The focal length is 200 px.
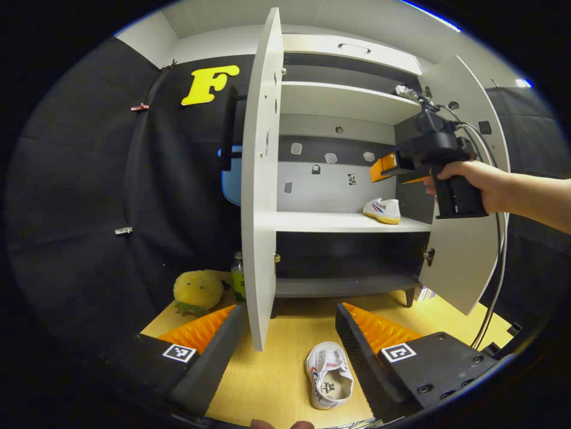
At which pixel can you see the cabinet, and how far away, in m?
[346,101], 0.495 m

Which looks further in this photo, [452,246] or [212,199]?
[212,199]

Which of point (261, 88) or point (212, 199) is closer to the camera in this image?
point (261, 88)

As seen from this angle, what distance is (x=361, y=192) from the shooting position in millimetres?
715

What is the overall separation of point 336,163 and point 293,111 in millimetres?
276

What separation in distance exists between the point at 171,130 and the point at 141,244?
2.124 feet

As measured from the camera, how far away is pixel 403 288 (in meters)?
0.453

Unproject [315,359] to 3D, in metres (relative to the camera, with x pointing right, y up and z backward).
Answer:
(0.067, -0.373, -0.318)

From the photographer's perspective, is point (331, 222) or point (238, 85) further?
point (238, 85)

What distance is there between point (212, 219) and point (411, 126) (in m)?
0.932

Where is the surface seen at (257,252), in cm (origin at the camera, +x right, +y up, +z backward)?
(-3.6, -5.4, -24.0)

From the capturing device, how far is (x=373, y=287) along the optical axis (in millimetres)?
468

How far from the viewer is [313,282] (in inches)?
20.61

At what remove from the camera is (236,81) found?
752 millimetres

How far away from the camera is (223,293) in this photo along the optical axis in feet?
2.157

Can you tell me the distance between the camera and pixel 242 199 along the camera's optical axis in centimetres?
21.0

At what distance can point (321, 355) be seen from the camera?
1.083ft

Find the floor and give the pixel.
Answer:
(277, 383)

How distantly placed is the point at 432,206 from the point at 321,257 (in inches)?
17.68
